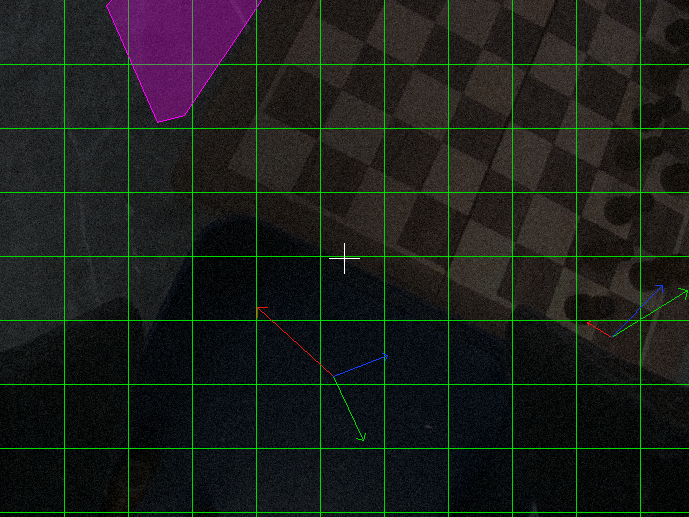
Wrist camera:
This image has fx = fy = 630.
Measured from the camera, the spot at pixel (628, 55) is 0.363 metres away.
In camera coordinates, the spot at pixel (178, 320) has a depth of 0.312 metres.
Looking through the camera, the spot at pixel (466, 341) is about 0.334 metres away.
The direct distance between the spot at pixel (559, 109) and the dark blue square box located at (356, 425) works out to 0.205 metres.
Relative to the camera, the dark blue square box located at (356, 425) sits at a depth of 0.323 metres.
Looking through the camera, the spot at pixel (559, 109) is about 0.347 metres away.
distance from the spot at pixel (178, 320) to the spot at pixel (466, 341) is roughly 0.150 metres
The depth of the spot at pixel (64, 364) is 0.110 metres.
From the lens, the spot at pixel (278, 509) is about 0.310 metres away.
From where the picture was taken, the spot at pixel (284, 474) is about 0.313 metres away.
